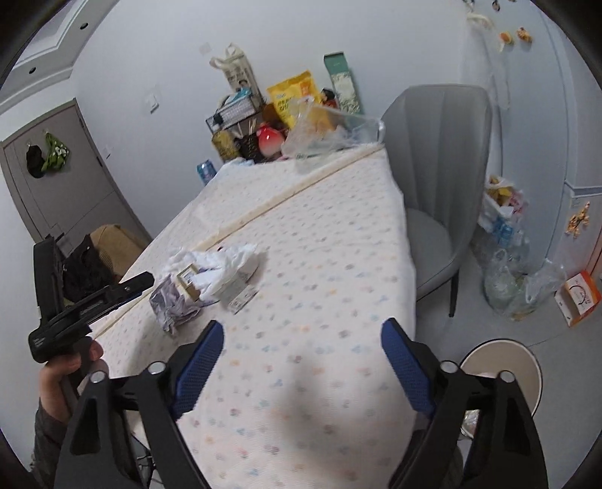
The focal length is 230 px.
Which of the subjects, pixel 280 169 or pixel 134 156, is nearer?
pixel 280 169

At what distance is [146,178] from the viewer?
1.340 m

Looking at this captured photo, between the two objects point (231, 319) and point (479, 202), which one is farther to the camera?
point (479, 202)

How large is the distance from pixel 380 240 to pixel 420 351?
0.211 m

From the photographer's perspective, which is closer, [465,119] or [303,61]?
[465,119]

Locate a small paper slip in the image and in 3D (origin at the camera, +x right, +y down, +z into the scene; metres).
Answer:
[243,299], at (-0.072, 0.052, 0.278)

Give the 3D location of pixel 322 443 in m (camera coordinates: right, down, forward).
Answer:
(0.016, 0.136, 0.129)

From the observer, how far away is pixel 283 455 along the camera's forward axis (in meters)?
0.128

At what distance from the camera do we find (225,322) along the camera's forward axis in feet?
0.855

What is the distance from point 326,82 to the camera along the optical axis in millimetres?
801

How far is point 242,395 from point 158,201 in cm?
173.6

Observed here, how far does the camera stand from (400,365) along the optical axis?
8.5 cm

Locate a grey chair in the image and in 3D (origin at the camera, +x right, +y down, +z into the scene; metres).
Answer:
(433, 181), at (0.439, -0.256, 0.649)

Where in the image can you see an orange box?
(578, 297)

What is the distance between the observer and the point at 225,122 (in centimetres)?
87.4

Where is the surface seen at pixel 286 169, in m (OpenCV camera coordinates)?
(-0.041, -0.247, 0.610)

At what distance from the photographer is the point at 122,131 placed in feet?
3.570

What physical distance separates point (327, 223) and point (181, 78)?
1255mm

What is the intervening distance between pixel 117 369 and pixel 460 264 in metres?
0.834

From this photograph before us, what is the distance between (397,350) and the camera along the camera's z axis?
0.091 meters
